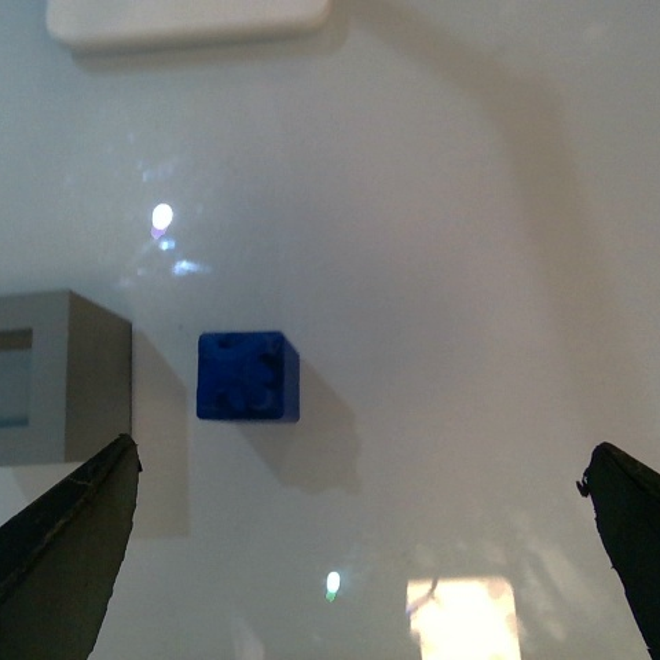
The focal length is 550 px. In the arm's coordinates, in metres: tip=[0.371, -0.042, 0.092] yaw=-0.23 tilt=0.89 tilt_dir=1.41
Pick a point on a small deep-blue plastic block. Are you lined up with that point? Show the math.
Small deep-blue plastic block: at (246, 374)
Where the gripper would land if lowered vertically: (364, 519)
Error right in the image ≈ -0.057 m
Error up in the image ≈ 0.066 m
Image right, in the arm's axes = (cos(yaw), sin(yaw)) = (cos(-0.23), sin(-0.23)) = (0.974, -0.228)
Image up, in the arm's axes = (-sin(yaw), cos(yaw)) = (0.228, 0.974)
Move = error right * image right + error up * image up = -0.057 * (0.974, -0.228) + 0.066 * (0.228, 0.974) = (-0.040, 0.077) m
Target = tip + move = (0.371, -0.042) + (-0.040, 0.077) = (0.331, 0.035) m
Length of the move = sqrt((-0.040)^2 + 0.077^2) = 0.087 m
Lined up (within 0.02 m)? 0.087 >= 0.02, so no
